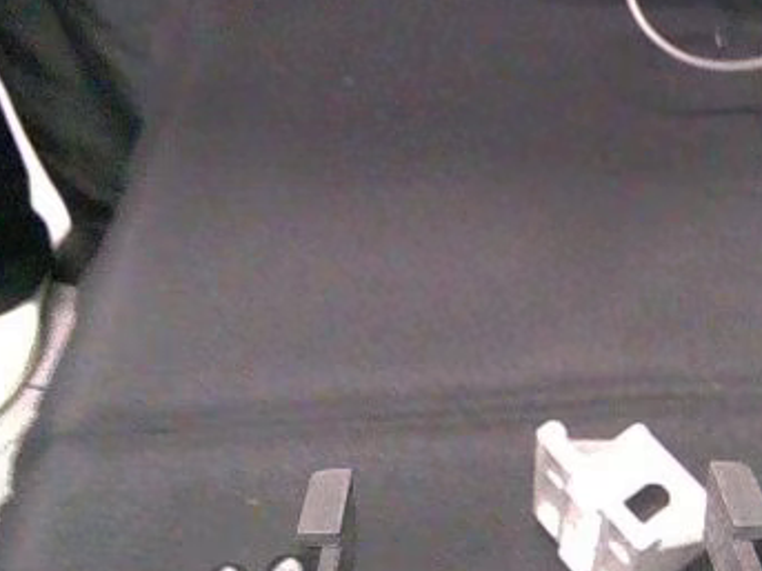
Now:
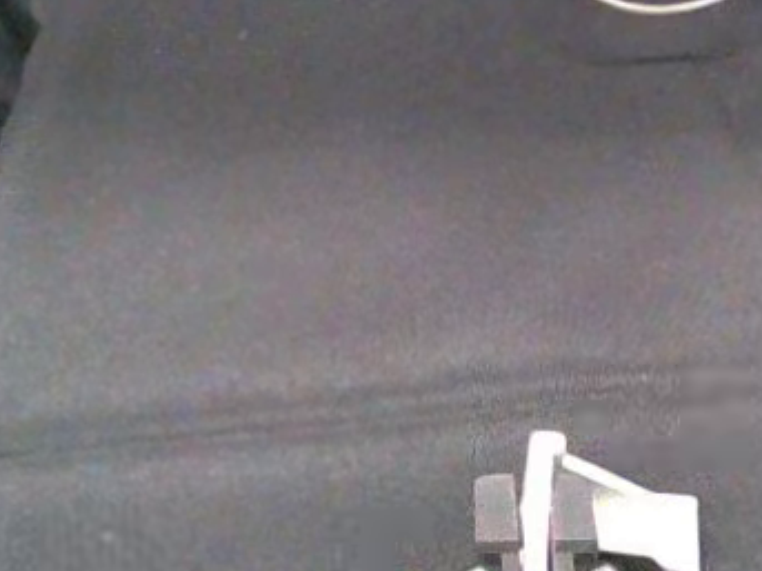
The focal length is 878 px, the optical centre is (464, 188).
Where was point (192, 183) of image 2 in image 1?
[310, 207]
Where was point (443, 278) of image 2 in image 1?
[535, 296]
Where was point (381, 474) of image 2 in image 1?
[486, 460]
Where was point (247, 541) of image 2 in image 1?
[372, 511]
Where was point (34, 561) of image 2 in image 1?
[189, 520]
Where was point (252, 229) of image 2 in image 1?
[364, 249]
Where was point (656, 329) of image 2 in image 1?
[725, 347]
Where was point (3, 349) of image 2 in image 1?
[152, 343]
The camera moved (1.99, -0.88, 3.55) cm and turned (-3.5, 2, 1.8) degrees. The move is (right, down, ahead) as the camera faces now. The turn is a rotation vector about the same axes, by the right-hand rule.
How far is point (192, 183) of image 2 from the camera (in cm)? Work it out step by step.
Same point in image 1: (310, 207)
Lens distortion: small
With the camera's turn undone = (310, 207) rotated by (3.5, -2, -1.8) degrees = (278, 159)
Disparity in x = 278 - 192 = 86 px
Pixels from centre = 278 - 464 = -186 px
Depth = (focal length * move right - pixels from centre * move ahead) / disparity = (878 * 1.99 - (-186) * 3.55) / 86 = (1747.22 - (-660.3)) / 86 = 2407.52 / 86 = 28.0 cm
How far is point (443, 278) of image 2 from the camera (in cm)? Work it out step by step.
Same point in image 1: (535, 296)
Lens distortion: small
With the camera's turn undone = (535, 296) rotated by (3.5, -2, -1.8) degrees = (506, 240)
Disparity in x = 506 - 443 = 63 px
Pixels from centre = 506 - 464 = 42 px
Depth = (focal length * move right - pixels from centre * move ahead) / disparity = (878 * 1.99 - 42 * 3.55) / 63 = (1747.22 - 149.1) / 63 = 1598.12 / 63 = 25.4 cm
